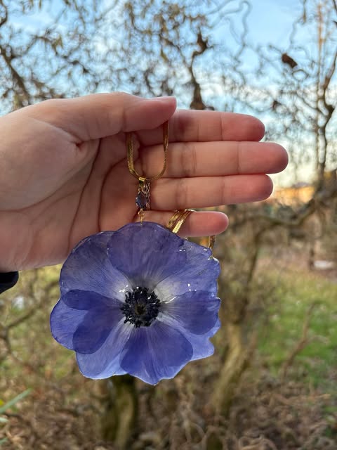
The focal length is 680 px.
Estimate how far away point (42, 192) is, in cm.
37.6
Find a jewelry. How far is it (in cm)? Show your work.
Location: (139, 296)
Edge pixels: (116, 374), (166, 123)
Apparent size = sqrt((166 - 116)^2 + (374 - 123)^2) = 256 px
Actual size: about 12.8 cm
Distance from the camera = focal length * actual size / apparent size = 680 * 12.8 / 256 = 34.0 cm
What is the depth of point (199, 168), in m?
0.38
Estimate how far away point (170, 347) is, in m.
0.34
